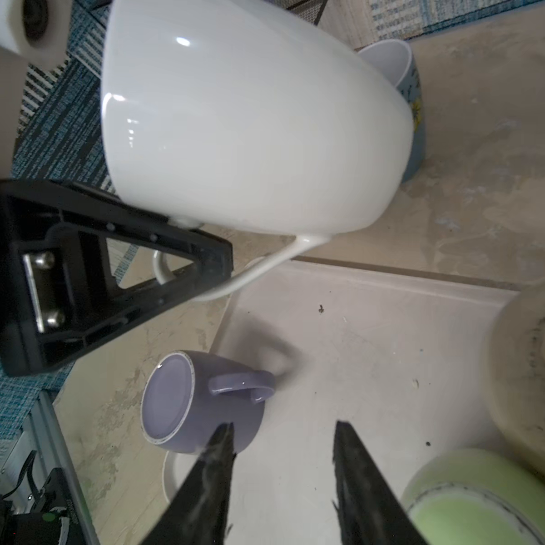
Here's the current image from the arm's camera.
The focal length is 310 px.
If the purple mug at (x=202, y=390) and the blue mug at (x=390, y=53) are sorted by x with reverse=True, which ends up last, the purple mug at (x=202, y=390) or the blue mug at (x=390, y=53)?
Answer: the purple mug
Should a gripper that must stay clear of the blue mug at (x=390, y=53) avoid moving right from the purple mug at (x=202, y=390), as seen by the camera?
Answer: yes
If the photo were flipped upside down, which of the blue mug at (x=390, y=53) or the purple mug at (x=202, y=390) would end up nearer the bottom edge?
Answer: the blue mug
